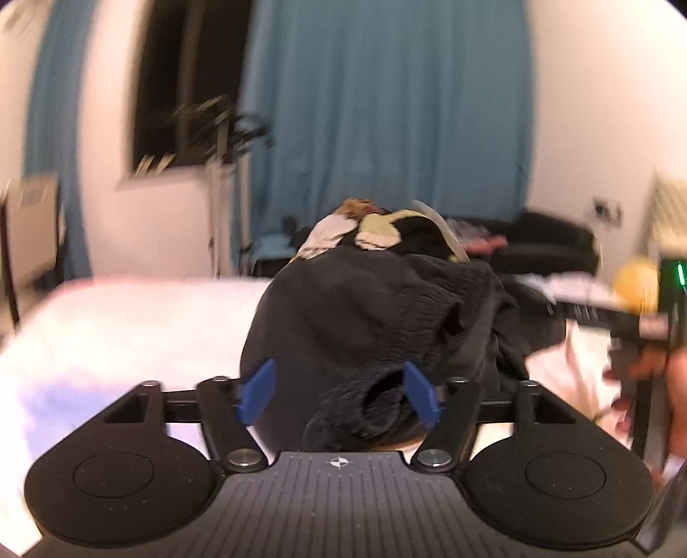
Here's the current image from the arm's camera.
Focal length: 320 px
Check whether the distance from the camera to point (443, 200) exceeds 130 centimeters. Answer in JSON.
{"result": true}
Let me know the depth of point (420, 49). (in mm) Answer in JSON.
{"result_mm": 1313}
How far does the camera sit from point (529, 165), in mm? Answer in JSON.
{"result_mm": 1661}
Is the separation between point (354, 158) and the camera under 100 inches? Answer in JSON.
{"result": true}
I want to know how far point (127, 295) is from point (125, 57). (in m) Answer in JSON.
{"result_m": 1.525}
